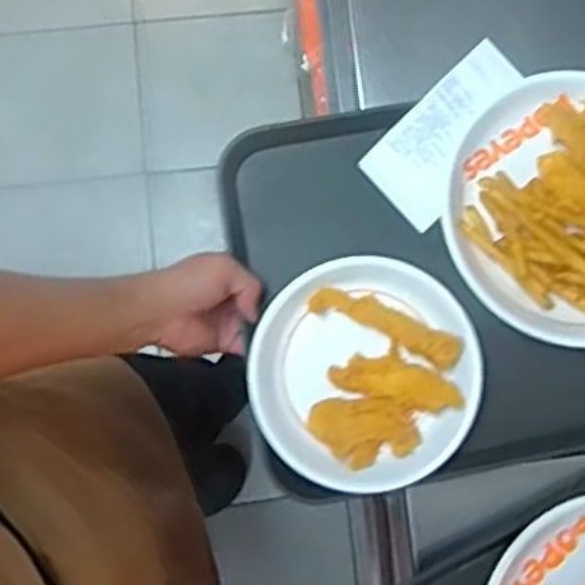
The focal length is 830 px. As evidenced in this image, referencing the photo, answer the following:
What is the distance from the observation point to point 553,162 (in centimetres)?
65.3

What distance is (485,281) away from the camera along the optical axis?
25.88 inches

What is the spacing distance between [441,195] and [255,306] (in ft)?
0.569

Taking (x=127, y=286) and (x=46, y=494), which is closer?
(x=46, y=494)

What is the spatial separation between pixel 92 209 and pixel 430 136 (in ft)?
3.296

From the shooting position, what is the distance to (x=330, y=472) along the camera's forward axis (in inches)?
25.12

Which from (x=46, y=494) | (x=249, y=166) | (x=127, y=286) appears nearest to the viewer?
(x=46, y=494)

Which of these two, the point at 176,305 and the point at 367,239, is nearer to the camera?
the point at 176,305

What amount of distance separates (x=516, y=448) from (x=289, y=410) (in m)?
0.180

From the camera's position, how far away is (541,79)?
65.6 centimetres

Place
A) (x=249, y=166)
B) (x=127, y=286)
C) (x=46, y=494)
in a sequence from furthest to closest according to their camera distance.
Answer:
1. (x=249, y=166)
2. (x=127, y=286)
3. (x=46, y=494)

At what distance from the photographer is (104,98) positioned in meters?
1.537

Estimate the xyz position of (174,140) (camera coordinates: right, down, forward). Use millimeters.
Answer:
(-217, -280, 1528)

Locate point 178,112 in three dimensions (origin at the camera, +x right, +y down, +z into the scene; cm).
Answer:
(-20.9, -33.1, 152.1)

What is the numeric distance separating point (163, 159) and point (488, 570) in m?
1.083

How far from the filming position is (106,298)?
0.596m

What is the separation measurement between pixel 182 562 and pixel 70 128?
1037 millimetres

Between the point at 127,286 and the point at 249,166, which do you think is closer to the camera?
the point at 127,286

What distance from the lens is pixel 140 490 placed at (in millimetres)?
695

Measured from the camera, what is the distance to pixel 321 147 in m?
0.685

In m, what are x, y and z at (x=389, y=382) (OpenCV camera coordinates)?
(0.074, 0.068, 0.641)

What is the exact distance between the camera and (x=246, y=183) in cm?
68.9

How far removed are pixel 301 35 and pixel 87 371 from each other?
782 mm
